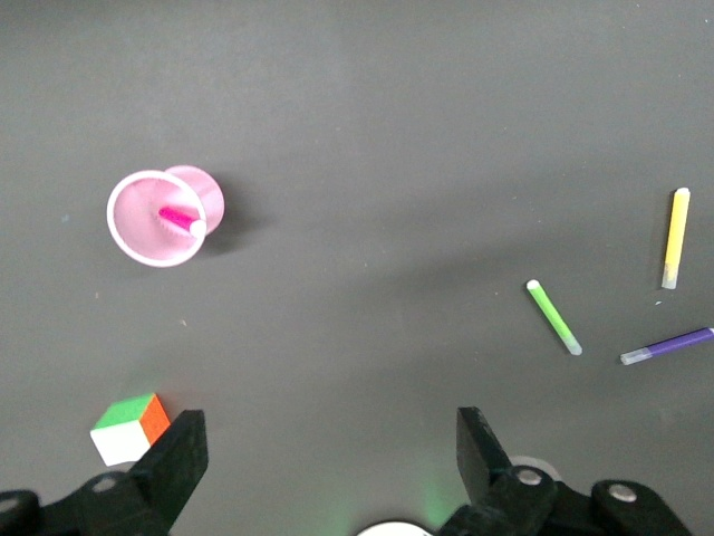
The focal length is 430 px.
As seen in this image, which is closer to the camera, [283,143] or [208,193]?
[208,193]

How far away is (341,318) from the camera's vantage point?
0.556 metres

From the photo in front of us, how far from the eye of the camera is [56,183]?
0.477 metres

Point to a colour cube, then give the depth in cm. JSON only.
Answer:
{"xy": [131, 428], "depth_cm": 52.2}

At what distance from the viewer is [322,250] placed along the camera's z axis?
526mm

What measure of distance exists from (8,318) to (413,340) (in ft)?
1.648

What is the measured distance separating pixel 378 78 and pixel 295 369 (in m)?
0.370

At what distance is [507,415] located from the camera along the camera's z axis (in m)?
0.625

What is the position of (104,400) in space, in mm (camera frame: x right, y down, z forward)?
(-339, 169, 568)

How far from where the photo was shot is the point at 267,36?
44.7 centimetres

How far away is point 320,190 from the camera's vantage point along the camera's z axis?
50.2cm

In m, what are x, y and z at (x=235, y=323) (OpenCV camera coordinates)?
(-0.158, 0.064, 0.547)

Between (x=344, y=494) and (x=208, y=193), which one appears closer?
(x=208, y=193)

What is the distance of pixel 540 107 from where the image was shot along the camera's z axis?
0.491 m

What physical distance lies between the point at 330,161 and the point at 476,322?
0.281m

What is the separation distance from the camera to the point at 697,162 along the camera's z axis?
0.526 metres

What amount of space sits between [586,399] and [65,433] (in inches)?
28.78

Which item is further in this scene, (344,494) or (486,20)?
(344,494)
